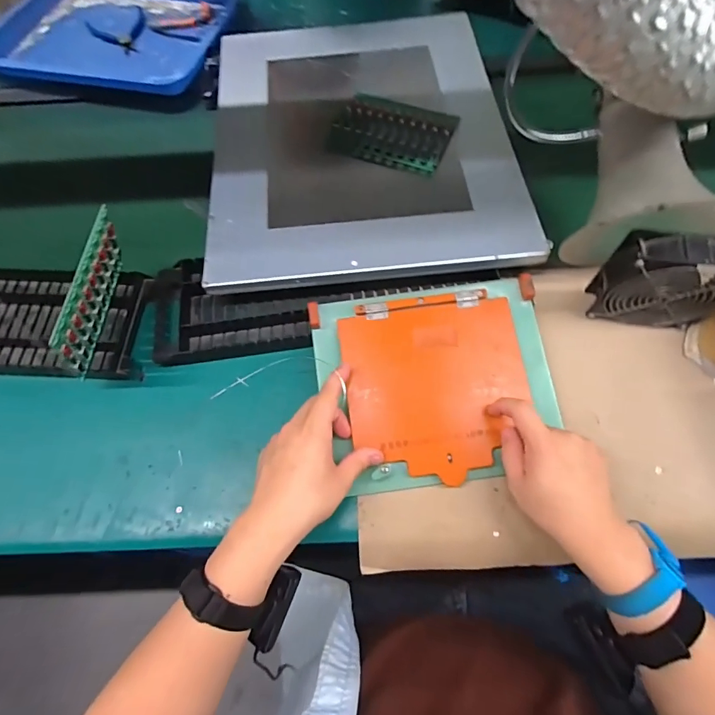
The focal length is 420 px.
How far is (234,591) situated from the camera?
35.2 cm

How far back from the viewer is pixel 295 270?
1.700ft

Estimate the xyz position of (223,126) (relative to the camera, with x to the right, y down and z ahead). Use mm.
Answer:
(-196, -338, 620)

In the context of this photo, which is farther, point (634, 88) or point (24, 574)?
point (24, 574)

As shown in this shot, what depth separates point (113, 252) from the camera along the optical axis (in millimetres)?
502

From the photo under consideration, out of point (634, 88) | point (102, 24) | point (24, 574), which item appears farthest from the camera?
point (24, 574)

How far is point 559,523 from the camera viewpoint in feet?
1.25

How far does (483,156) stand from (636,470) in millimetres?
427

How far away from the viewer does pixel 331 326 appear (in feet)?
1.61

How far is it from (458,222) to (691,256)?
0.803ft

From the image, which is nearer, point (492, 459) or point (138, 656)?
point (138, 656)

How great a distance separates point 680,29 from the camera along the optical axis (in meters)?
0.28

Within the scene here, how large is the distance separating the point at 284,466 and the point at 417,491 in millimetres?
148

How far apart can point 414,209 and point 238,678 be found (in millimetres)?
1138

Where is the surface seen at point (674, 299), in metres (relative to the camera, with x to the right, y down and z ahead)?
(0.344, -0.063, 0.460)

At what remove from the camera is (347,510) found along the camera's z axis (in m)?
0.45

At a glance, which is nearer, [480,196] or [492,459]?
[492,459]

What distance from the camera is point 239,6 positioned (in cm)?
80.8

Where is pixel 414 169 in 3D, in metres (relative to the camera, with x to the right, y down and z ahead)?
(0.078, -0.255, 0.577)

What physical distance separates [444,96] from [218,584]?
0.69 m

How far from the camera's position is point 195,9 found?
0.86m

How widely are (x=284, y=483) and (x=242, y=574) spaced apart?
3.14 inches

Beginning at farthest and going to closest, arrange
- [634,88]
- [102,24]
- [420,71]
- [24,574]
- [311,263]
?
[24,574], [102,24], [420,71], [311,263], [634,88]
